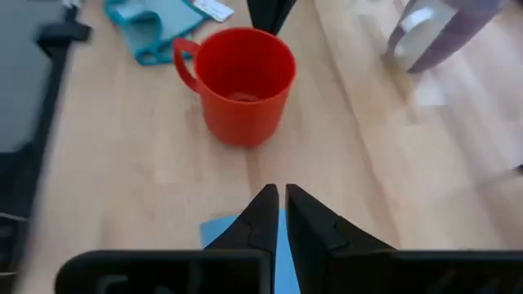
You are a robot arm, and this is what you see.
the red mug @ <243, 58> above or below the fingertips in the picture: above
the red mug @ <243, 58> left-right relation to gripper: left
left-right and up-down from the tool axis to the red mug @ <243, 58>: 0.027 m left, 0.047 m up
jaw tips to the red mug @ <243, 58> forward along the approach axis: 0.181 m
